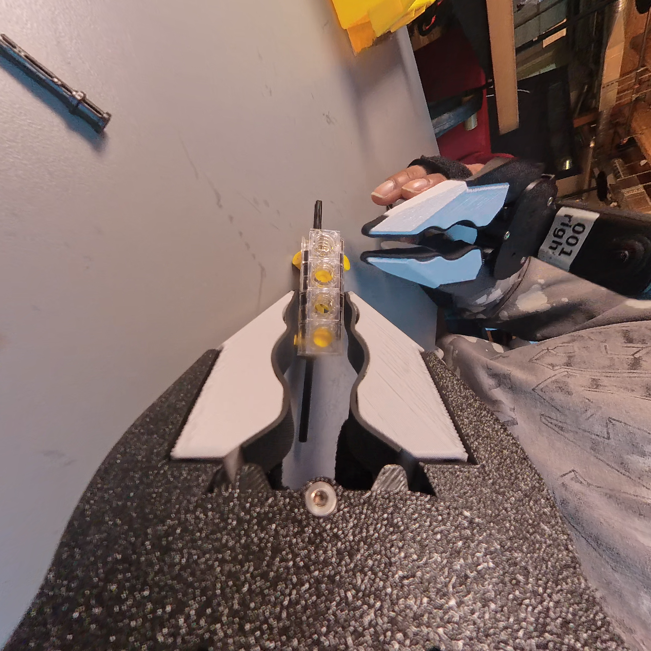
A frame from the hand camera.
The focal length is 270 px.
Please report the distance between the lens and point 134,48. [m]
0.100 meters
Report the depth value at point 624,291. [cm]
16.4 centimeters
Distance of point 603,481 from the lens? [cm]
22.4 centimeters
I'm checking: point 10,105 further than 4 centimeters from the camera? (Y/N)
Y
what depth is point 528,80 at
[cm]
109.9 centimeters
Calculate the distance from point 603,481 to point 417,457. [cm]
27.9 centimeters
